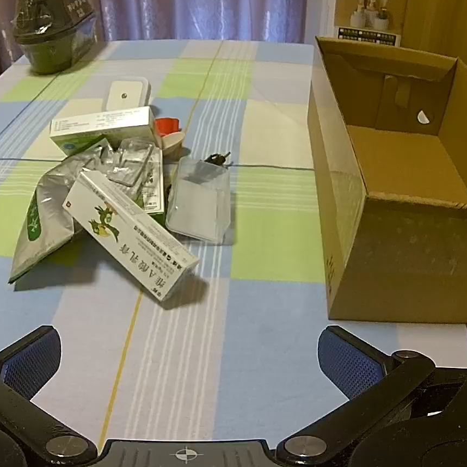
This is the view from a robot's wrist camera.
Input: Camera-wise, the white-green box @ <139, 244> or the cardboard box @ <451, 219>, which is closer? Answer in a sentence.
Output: The nearer to the camera, of the white-green box @ <139, 244> and the cardboard box @ <451, 219>, is the cardboard box.
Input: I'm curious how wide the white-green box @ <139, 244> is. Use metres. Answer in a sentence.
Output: The physical width of the white-green box @ <139, 244> comes out to 0.045 metres.
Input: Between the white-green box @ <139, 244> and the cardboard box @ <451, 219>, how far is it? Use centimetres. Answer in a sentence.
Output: Measured in 3D, the distance from the cardboard box @ <451, 219> to the white-green box @ <139, 244> is 23.4 centimetres.
